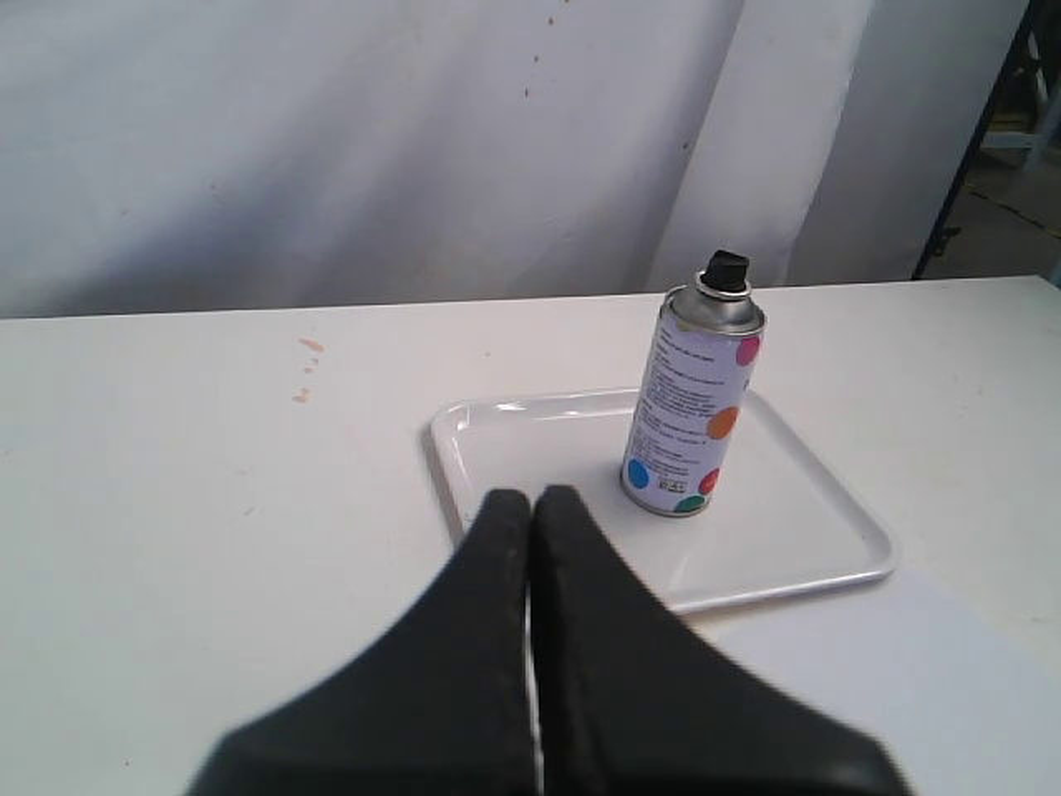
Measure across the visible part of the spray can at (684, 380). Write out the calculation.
True size ≈ 6.1 cm
Endpoints: (645, 371), (745, 396)
Apparent size = √((745 - 645)² + (396 - 371)²) = 103 px
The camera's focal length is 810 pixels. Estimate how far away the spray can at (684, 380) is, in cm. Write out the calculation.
Distance = focal length × true size / apparent size = 810 × 6.1 / 103 = 48.0 cm
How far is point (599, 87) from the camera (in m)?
0.852
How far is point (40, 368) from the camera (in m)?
0.588
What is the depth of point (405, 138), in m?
0.808
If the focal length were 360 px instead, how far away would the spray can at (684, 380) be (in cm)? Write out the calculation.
Distance = focal length × true size / apparent size = 360 × 6.1 / 103 = 21.3 cm
